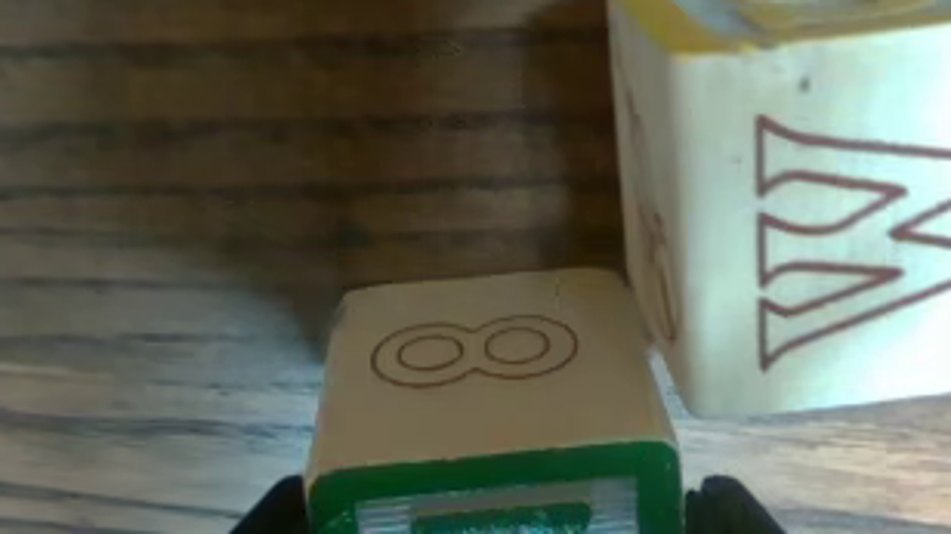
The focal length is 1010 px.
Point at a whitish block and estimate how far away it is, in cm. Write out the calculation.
Location: (495, 479)
Edge pixels: (313, 514), (680, 484)
Size in the image = √((680 − 313)² + (514 − 484)²) = 368 px
Physical size ≈ 3.0 cm
Depth = focal length × physical size ÷ size in the image = 1010 × 3.0 ÷ 368 = 8.2 cm
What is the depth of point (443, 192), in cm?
10.3
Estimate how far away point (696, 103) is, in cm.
6.9
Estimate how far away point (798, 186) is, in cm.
7.2
